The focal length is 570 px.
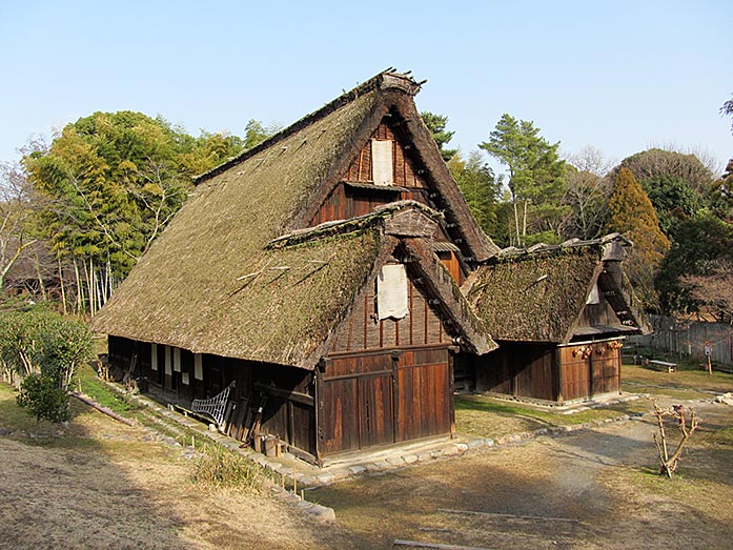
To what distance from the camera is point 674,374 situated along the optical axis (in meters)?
21.8

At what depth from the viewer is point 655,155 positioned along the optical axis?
168ft

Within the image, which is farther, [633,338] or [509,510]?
[633,338]

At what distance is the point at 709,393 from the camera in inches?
701

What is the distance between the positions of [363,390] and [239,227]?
703cm

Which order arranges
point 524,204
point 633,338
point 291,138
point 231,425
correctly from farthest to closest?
point 524,204 > point 633,338 > point 291,138 > point 231,425

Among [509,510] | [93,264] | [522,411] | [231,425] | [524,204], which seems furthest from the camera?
[524,204]

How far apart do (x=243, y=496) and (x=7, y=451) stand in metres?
4.02

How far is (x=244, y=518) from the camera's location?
6703 millimetres

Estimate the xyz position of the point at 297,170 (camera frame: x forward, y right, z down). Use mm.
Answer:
(14906, -1806, -2710)

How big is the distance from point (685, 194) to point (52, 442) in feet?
139

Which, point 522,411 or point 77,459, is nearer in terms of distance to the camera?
point 77,459

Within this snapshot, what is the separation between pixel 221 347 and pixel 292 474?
2823 mm

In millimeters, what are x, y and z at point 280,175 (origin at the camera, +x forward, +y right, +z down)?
(15992, -2408, -2790)

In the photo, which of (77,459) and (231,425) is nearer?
(77,459)

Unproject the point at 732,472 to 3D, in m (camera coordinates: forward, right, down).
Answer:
(9.62, 6.15, 3.32)

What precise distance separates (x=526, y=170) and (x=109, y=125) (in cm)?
2720

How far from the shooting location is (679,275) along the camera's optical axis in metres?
25.3

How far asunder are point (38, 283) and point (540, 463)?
40435 mm

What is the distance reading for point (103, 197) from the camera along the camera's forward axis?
3209 cm

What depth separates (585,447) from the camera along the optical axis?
1177 cm

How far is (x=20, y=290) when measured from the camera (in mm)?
41531

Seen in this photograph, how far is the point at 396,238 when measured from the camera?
9945 millimetres
